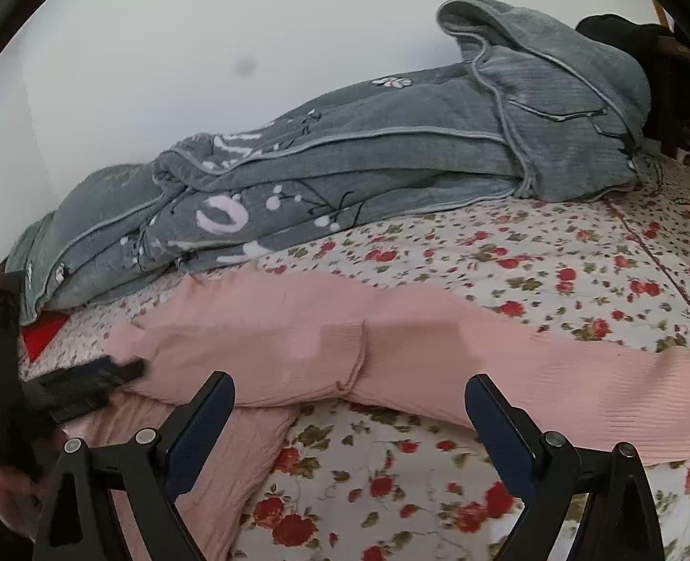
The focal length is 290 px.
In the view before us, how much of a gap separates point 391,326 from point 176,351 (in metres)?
0.235

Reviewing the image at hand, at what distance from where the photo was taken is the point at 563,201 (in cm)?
32.7

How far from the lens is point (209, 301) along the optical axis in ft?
1.292

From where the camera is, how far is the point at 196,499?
0.143m

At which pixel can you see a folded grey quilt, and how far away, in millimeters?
(367, 160), 376 millimeters

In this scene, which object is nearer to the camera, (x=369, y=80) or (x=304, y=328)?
(x=304, y=328)

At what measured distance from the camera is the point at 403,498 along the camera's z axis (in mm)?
118

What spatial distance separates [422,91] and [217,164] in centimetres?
38.4

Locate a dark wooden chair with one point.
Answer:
[668, 64]

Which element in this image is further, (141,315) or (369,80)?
(369,80)

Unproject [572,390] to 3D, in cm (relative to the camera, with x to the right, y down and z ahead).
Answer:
(14.1, 6.6, 13.2)

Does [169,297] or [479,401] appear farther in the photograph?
[169,297]

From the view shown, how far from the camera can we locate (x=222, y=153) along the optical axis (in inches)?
21.37

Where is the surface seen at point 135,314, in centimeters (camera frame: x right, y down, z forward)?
(-40.7, 6.0, 46.5)

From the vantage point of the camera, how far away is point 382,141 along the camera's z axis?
0.361 m

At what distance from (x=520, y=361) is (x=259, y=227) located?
1.299 feet

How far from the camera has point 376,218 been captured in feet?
1.359

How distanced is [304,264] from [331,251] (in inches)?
1.57

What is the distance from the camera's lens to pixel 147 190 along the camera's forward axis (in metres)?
0.504
